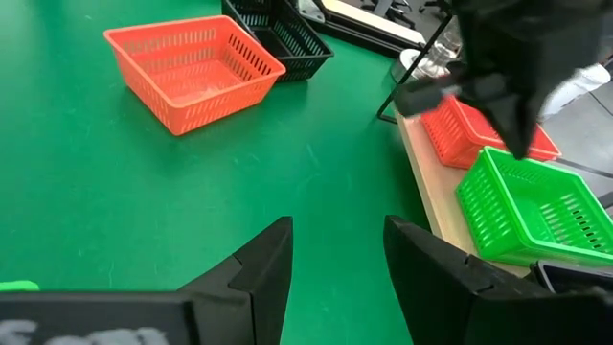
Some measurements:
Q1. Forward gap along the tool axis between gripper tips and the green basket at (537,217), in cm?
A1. around 23.8 cm

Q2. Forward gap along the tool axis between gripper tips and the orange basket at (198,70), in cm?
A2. around 30.9 cm

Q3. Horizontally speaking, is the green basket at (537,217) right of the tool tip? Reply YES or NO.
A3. YES

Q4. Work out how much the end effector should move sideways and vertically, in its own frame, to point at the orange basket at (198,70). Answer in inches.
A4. left by 5.7 in, up by 1.7 in

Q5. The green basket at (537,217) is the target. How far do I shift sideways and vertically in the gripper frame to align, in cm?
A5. right by 27.1 cm, down by 12.4 cm

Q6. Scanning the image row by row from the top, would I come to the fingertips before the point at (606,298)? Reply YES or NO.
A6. YES

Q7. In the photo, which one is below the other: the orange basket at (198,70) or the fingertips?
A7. the fingertips

